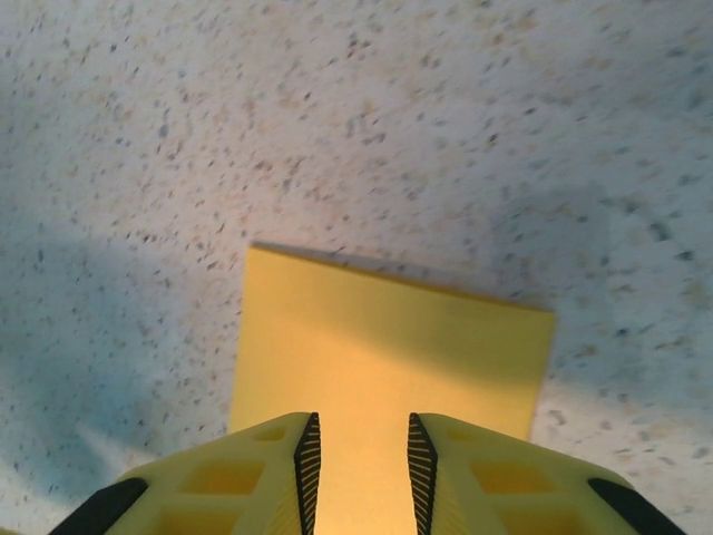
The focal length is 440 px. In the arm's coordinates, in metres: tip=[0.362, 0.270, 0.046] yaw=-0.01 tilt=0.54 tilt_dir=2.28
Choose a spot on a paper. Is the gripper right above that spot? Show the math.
Paper: at (390, 347)
Spot straight below the gripper: (410, 382)
Offset right in the picture ≈ -0.006 m
Offset up in the picture ≈ 0.010 m
Picture right, in the arm's axes = (cos(yaw), sin(yaw)) = (cos(-0.01), sin(-0.01)) = (1.000, -0.010)
Picture up, in the arm's axes = (-sin(yaw), cos(yaw)) = (0.010, 1.000)
Move = offset right × picture right + offset up × picture up = -0.006 × (1.000, -0.010) + 0.010 × (0.010, 1.000) = (-0.006, 0.010) m
Target = tip + move = (0.362, 0.270) + (-0.006, 0.010) = (0.356, 0.280) m
Length of the move = √((-0.006)² + 0.010²) = 0.012 m
Lined up (within 0.02 m)? 0.012 < 0.02, so yes
